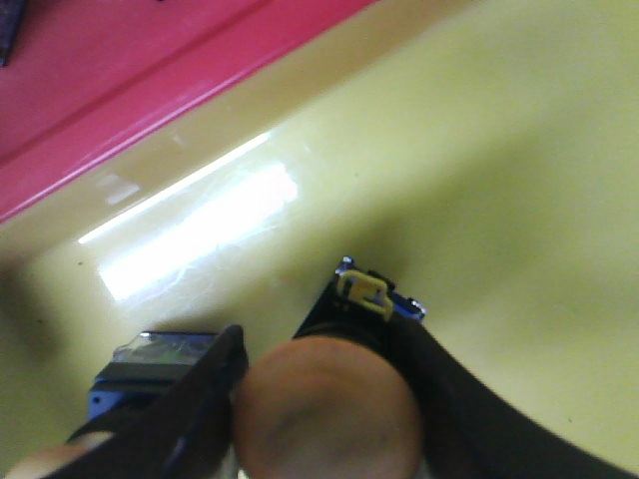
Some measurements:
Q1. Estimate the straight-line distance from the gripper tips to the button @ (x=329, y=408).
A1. Approximately 3.6 centimeters.

